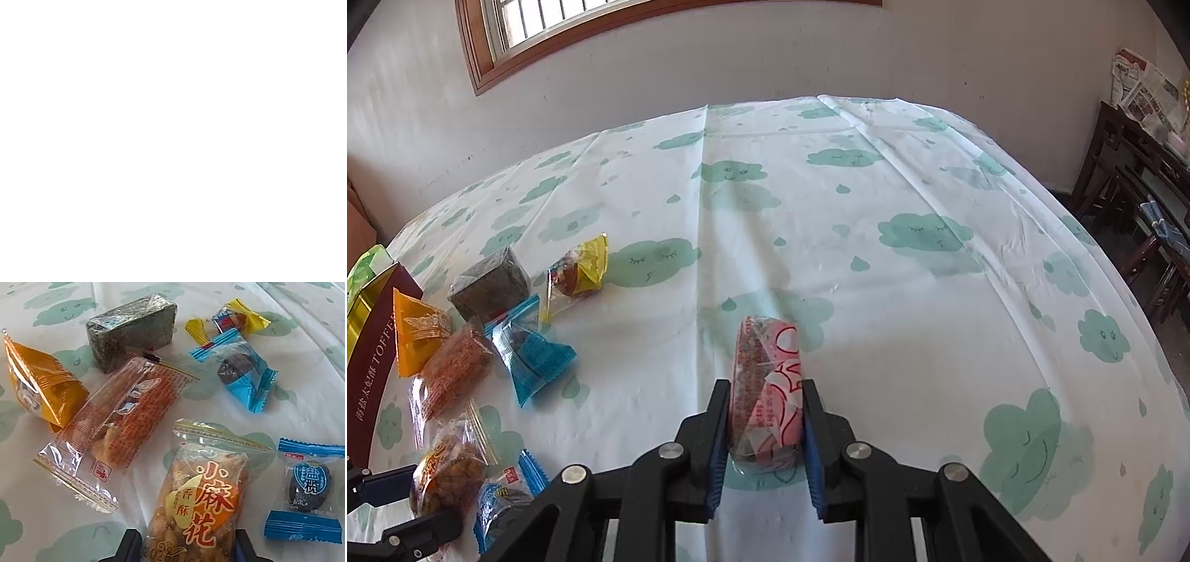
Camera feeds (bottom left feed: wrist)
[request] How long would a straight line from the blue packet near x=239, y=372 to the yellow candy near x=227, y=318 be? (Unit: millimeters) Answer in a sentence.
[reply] The estimated distance from the yellow candy near x=227, y=318 to the blue packet near x=239, y=372 is 61mm.
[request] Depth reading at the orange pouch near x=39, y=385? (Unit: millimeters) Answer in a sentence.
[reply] The image puts the orange pouch near x=39, y=385 at a depth of 122mm.
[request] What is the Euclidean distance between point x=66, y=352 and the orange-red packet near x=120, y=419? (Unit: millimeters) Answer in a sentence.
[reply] The Euclidean distance from point x=66, y=352 to the orange-red packet near x=120, y=419 measures 103mm.
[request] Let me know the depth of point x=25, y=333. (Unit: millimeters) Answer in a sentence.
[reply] The camera is separated from point x=25, y=333 by 224mm.
